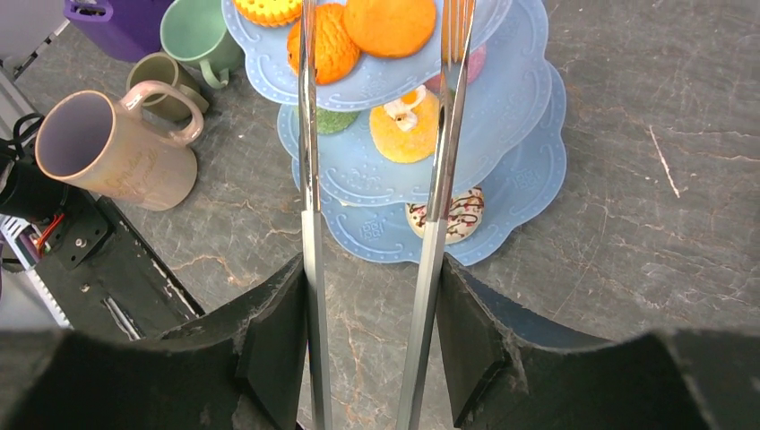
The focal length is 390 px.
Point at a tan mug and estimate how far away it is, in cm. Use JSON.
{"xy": [104, 151], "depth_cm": 32.9}
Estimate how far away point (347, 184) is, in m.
0.276
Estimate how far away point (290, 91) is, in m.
0.190
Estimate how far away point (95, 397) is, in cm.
3.7
